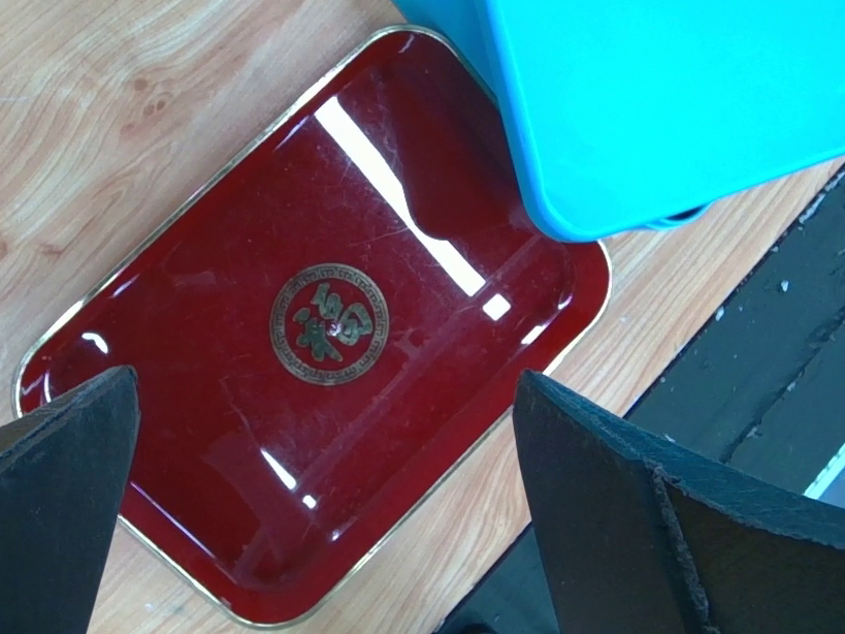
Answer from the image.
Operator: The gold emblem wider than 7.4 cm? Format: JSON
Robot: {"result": false}
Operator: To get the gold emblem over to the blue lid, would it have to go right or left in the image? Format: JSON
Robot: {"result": "right"}
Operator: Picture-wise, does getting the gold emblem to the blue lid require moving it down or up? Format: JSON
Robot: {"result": "up"}
